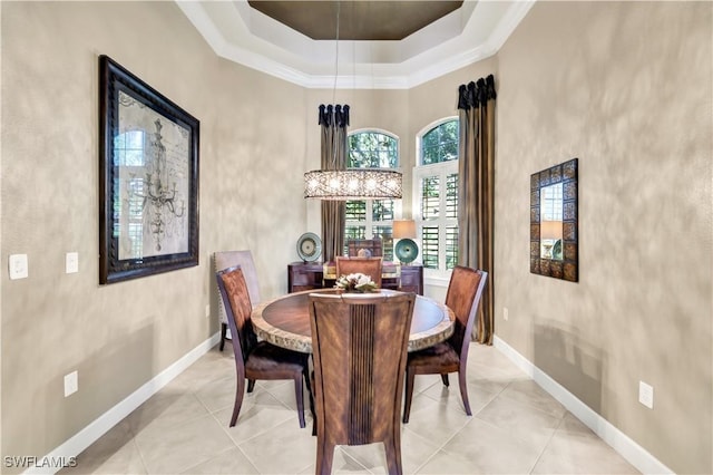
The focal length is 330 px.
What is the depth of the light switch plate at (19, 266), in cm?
156.2
